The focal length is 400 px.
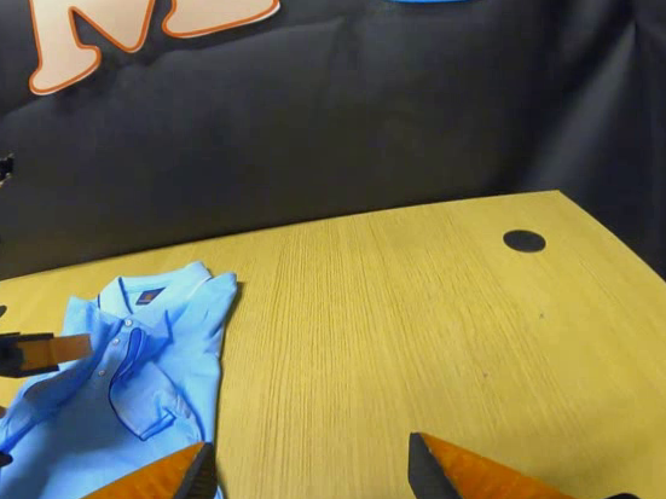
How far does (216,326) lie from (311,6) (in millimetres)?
459

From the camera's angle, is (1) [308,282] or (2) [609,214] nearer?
(1) [308,282]

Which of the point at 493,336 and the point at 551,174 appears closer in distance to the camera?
the point at 493,336

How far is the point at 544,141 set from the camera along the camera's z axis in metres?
0.54

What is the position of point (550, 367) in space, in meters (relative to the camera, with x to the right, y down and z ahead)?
(0.184, 0.107, 0.273)

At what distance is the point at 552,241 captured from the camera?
0.44 metres

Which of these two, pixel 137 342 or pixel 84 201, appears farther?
pixel 84 201

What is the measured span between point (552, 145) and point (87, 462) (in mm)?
767

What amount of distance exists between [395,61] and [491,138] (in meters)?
0.19

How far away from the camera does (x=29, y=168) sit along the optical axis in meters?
0.47

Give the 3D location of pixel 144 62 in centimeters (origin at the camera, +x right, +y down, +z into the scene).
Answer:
(-24.2, -29.1, 41.5)

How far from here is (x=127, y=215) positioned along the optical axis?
55.0 cm

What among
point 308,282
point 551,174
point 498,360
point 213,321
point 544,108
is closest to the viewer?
point 498,360

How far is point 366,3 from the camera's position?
40.7cm

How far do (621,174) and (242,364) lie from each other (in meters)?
0.74

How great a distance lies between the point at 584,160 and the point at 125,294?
0.78 meters

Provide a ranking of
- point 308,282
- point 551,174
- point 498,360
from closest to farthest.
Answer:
point 498,360, point 308,282, point 551,174

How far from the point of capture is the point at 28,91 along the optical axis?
38.8cm

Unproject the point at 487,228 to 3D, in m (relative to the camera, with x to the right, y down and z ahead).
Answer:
(0.206, -0.034, 0.487)

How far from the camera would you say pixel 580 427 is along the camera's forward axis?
215mm

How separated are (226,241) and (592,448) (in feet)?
1.80

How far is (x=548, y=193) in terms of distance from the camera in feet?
1.82

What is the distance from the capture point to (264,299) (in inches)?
16.95
